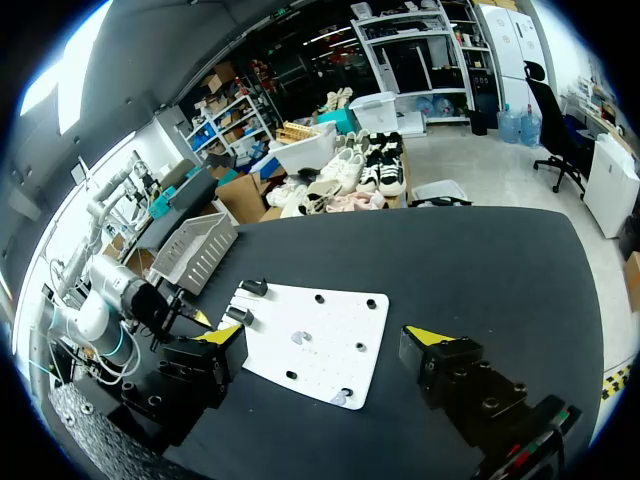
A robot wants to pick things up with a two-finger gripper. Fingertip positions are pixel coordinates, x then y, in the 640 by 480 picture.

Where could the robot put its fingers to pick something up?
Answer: [[298, 352], [306, 326]]

